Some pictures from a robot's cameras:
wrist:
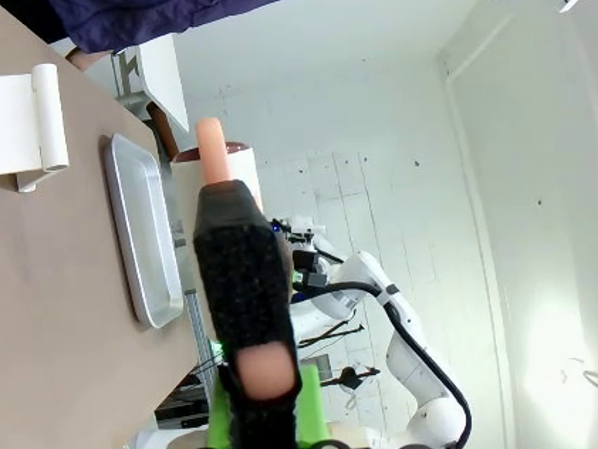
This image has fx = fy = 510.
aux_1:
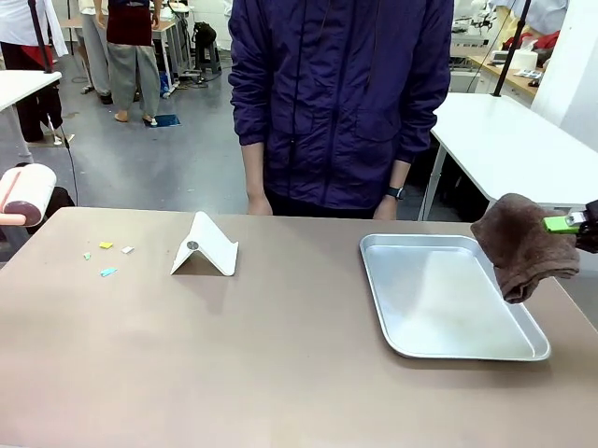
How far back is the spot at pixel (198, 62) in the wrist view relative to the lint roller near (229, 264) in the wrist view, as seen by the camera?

363 centimeters

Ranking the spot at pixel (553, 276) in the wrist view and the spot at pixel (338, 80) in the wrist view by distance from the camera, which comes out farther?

the spot at pixel (338, 80) in the wrist view

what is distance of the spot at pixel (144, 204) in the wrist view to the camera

105 centimeters

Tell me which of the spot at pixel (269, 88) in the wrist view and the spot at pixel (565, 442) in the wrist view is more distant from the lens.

the spot at pixel (269, 88) in the wrist view

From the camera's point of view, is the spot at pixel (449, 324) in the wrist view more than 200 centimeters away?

yes

